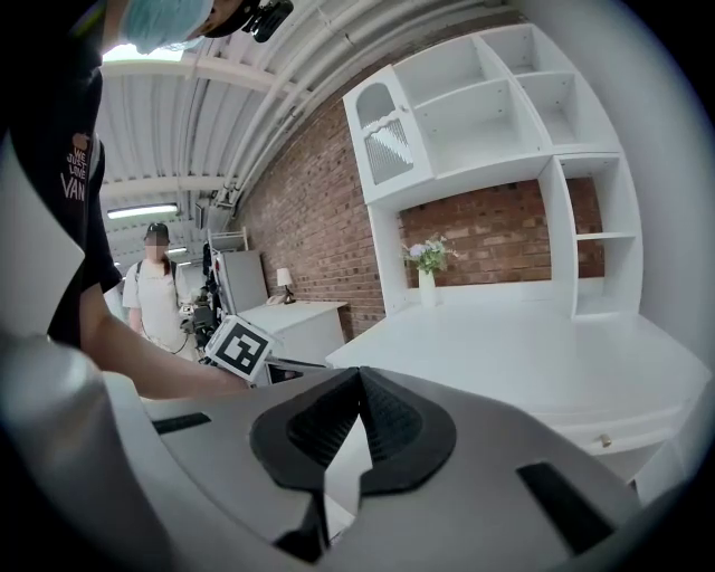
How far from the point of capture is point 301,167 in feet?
4.63

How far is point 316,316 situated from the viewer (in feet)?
3.76

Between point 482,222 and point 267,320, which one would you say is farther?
point 267,320

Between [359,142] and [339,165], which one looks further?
[339,165]

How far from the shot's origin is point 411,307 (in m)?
0.83

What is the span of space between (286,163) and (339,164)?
2.887 feet

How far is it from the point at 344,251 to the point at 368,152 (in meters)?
0.74

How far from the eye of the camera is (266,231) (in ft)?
6.93

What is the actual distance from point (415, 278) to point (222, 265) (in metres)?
2.34

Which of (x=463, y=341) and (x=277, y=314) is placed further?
(x=277, y=314)

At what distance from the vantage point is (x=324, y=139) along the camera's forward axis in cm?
116.6

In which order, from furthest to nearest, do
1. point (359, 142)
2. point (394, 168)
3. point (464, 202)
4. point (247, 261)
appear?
point (247, 261), point (464, 202), point (359, 142), point (394, 168)

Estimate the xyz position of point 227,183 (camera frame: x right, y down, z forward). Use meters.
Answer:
(-1.909, -1.475, 1.876)

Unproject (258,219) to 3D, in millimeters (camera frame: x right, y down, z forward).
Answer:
(-1496, -982, 2226)

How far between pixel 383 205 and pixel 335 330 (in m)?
0.94

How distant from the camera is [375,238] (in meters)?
0.72

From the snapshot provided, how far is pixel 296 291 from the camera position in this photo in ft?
6.12

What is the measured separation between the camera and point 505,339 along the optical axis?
374mm

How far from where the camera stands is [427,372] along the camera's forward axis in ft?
1.14

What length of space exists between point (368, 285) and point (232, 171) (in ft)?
7.60

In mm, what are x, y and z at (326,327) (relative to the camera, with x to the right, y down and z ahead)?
(-233, 314, 1204)

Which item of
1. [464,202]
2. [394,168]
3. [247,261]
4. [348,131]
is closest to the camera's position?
[394,168]

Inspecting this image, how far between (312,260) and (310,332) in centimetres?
73.4
